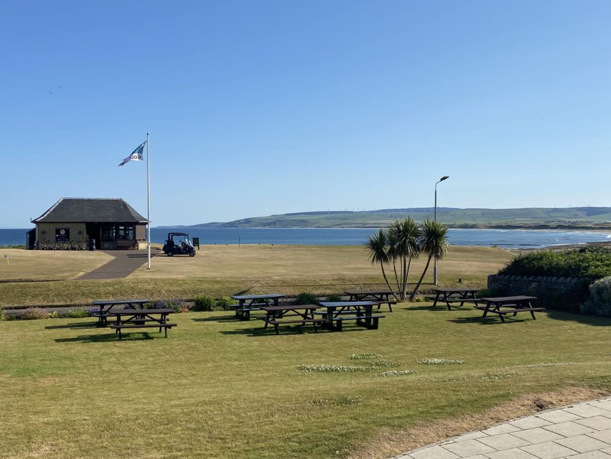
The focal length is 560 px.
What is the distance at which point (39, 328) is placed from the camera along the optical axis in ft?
57.5

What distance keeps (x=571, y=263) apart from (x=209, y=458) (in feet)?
72.2

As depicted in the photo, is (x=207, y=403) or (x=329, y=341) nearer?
(x=207, y=403)

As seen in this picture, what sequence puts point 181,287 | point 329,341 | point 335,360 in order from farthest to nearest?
point 181,287 > point 329,341 > point 335,360

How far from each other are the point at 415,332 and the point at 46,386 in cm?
1078

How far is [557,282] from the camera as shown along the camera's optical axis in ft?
76.9

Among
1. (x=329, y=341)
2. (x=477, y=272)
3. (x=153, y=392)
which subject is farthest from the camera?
(x=477, y=272)

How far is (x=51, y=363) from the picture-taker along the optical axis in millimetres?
12283

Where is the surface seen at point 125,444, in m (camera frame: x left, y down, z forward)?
(2.09, 2.49, 6.46)

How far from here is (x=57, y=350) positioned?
13835 millimetres

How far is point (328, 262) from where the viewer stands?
4428cm

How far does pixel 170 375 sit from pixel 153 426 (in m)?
4.39

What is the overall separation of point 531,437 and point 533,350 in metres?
8.46

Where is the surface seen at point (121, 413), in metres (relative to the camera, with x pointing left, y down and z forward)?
(2.55, 2.55, 7.71)

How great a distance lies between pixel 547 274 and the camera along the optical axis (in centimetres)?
2439

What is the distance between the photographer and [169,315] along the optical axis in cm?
2082

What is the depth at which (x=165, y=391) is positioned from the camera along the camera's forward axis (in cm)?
969

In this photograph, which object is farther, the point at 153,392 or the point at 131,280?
the point at 131,280

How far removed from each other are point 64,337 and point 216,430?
10.7 meters

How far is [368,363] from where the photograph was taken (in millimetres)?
12528

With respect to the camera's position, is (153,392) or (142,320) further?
(142,320)

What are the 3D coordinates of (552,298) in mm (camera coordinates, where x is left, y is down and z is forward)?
(-10345, 2885, 23375)

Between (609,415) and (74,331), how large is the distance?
14806 millimetres
